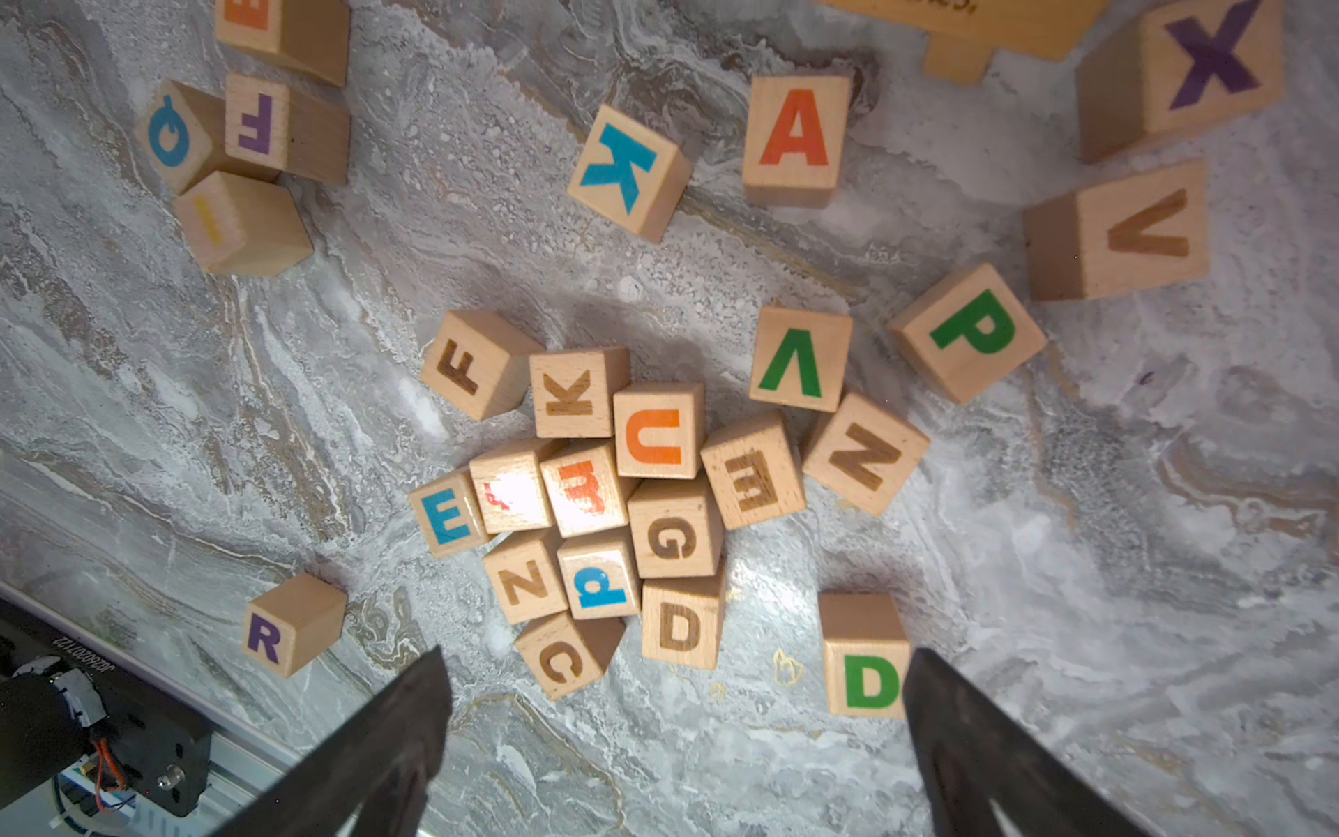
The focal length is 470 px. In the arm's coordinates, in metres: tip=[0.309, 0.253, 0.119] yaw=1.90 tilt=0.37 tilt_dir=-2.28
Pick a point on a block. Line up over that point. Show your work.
Block: pixel (795, 138)
Going straight down, the gripper lands at: (713, 529)
Error right in the picture ≈ 0.023 m
Error up in the picture ≈ 0.120 m
Picture right, in the arm's axes = (cos(yaw), sin(yaw)) = (cos(1.90), sin(1.90)) = (-0.323, 0.946)
Picture up, in the arm's axes = (-sin(yaw), cos(yaw)) = (-0.946, -0.323)
Move = error right * picture right + error up * picture up = 0.023 * (-0.323, 0.946) + 0.120 * (-0.946, -0.323) = (-0.121, -0.017) m
New position = tip + move = (0.309, 0.253) + (-0.121, -0.017) = (0.188, 0.236) m
Length of the move = sqrt((-0.121)^2 + (-0.017)^2) = 0.122 m
Lined up already (within 0.02 m)? 0.122 >= 0.02, so no
